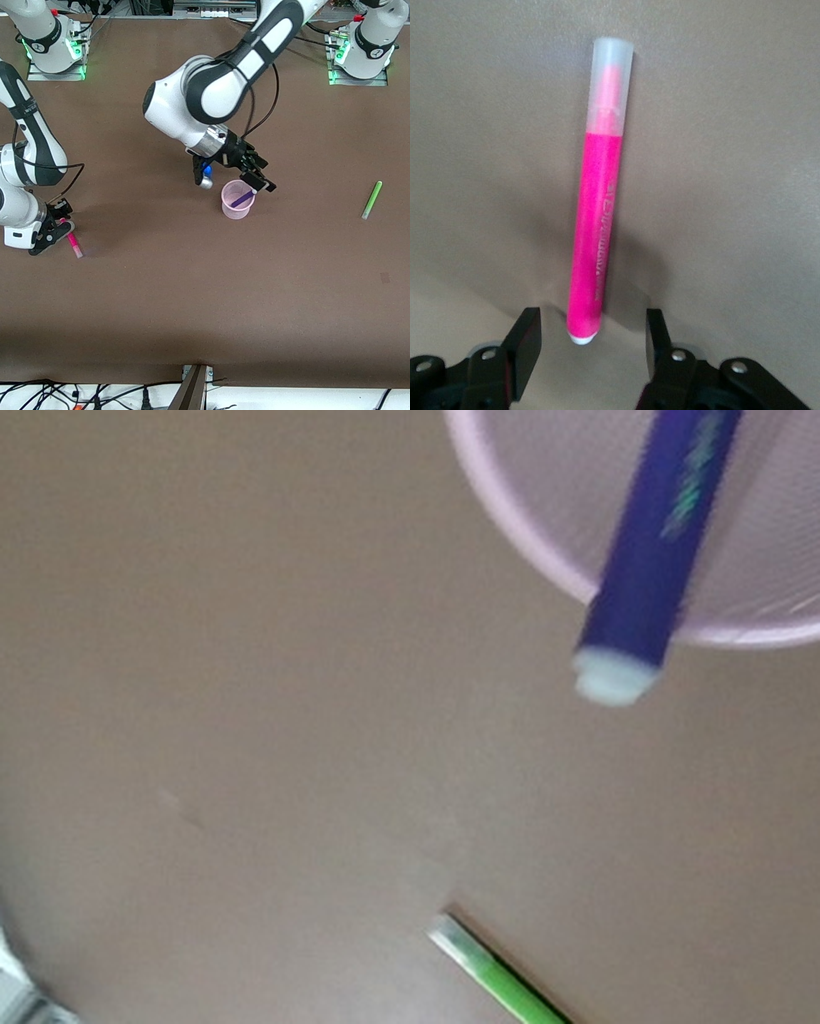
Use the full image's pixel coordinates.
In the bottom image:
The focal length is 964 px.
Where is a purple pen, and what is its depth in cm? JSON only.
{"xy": [694, 438], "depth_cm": 15.0}
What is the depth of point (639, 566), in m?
0.150
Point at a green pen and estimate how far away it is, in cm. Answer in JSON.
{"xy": [526, 1000], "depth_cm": 51.8}
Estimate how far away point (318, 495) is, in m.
0.331
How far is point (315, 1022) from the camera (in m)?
0.733
